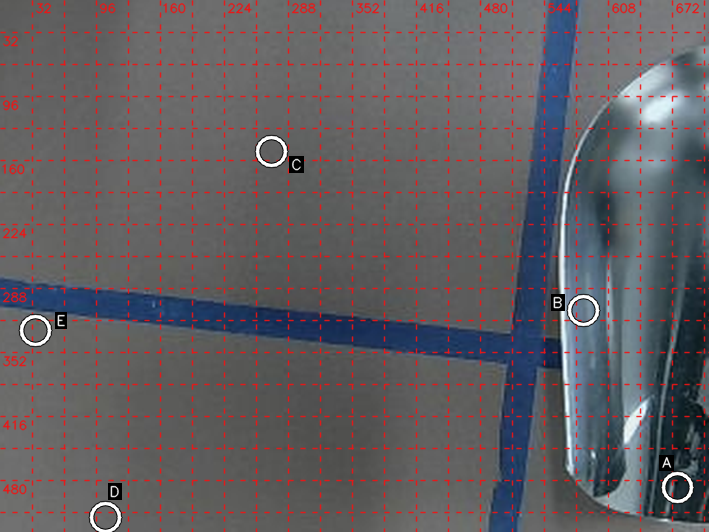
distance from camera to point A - 31.1 cm
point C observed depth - 35.0 cm
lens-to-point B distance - 31.0 cm
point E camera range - 35.1 cm
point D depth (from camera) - 34.2 cm
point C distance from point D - 13.8 cm
